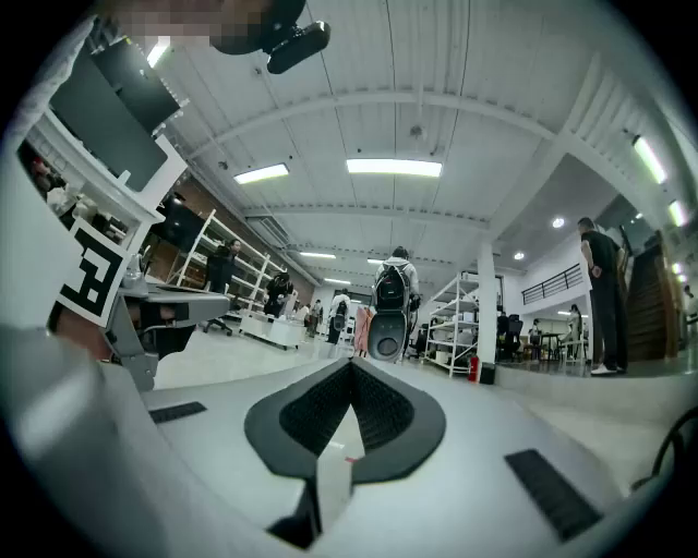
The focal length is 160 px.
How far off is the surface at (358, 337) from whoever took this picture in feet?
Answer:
6.9
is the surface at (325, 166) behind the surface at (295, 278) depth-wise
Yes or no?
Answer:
no
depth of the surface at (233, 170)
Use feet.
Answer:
8.7
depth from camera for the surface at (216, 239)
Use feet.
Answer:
10.3
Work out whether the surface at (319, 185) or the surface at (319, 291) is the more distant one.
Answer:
surface at (319, 291)
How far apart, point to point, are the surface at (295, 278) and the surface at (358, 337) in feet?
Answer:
13.6
